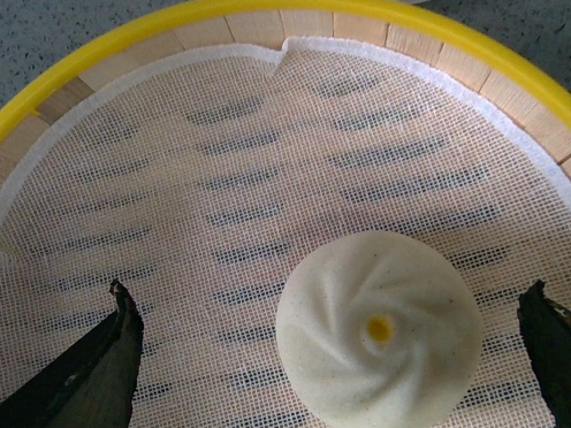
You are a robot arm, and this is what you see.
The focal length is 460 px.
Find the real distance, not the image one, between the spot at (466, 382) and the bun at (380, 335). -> Approximately 2.7 cm.
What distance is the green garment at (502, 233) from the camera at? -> Not in the image.
